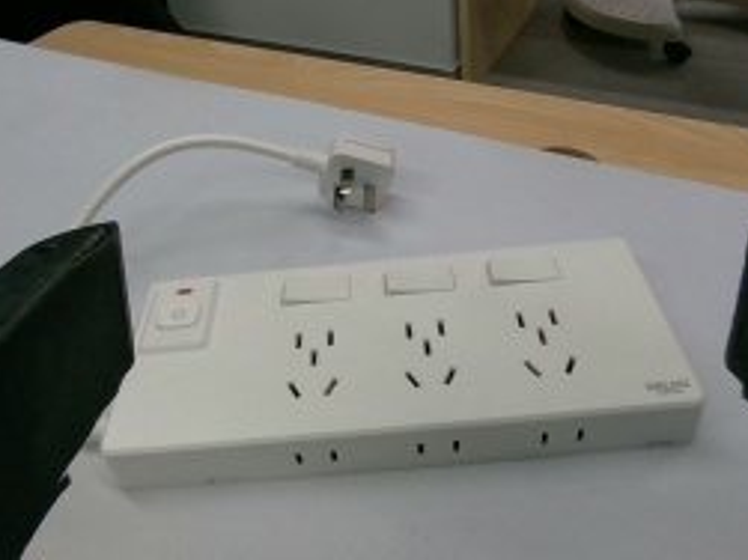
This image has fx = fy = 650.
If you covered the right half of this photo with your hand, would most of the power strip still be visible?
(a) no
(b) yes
a
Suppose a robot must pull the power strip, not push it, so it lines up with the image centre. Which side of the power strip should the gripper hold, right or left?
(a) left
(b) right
a
